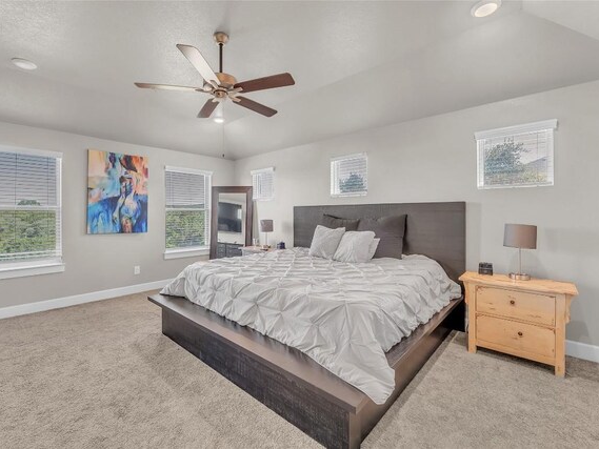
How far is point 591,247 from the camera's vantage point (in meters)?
2.83

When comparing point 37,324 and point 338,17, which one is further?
point 37,324

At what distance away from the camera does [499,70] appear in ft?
9.52

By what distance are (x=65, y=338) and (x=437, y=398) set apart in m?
3.58

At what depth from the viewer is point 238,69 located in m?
3.08

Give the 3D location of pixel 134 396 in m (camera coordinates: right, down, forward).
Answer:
(-1.20, 1.25, 2.08)

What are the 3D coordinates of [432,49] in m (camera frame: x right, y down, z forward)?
(1.22, -1.62, 2.81)

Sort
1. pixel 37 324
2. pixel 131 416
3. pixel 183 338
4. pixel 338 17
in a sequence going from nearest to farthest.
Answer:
pixel 131 416, pixel 338 17, pixel 183 338, pixel 37 324

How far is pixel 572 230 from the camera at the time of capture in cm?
291

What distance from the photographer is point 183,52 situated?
1910mm

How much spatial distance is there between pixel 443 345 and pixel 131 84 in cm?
448

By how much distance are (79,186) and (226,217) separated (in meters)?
2.44

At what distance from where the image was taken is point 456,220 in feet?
11.5

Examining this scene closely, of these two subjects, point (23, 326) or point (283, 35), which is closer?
point (283, 35)

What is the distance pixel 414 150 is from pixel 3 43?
4371mm

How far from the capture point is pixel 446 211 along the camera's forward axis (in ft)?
11.7

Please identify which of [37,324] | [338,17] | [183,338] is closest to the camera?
[338,17]

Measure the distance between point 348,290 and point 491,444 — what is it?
1153 millimetres

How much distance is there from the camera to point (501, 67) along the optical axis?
286 centimetres

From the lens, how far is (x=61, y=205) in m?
4.00

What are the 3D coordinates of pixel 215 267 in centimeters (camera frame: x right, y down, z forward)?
(-88, 45, 302)

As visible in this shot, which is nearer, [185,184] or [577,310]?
[577,310]

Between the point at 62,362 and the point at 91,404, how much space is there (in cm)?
86
